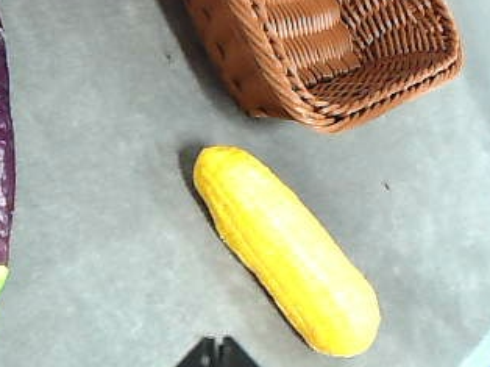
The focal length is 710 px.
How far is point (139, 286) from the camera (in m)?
0.329
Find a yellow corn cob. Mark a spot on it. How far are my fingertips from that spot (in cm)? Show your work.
Where the fingertips would meet: pixel (215, 361), depth ≈ 13.3 cm
Yellow corn cob: pixel (264, 224), depth ≈ 34.9 cm
Ahead = object depth − fingertip depth = 34.9 − 13.3 = 21.6 cm
Right of the fingertips ≈ 2.4 cm
Down from the fingertips ≈ -2.4 cm
Total distance = √(ahead² + right² + down²) = √(21.6² + 2.4² + (-2.4)²) = 21.9 cm
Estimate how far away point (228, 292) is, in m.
0.362
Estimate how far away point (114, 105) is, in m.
0.353
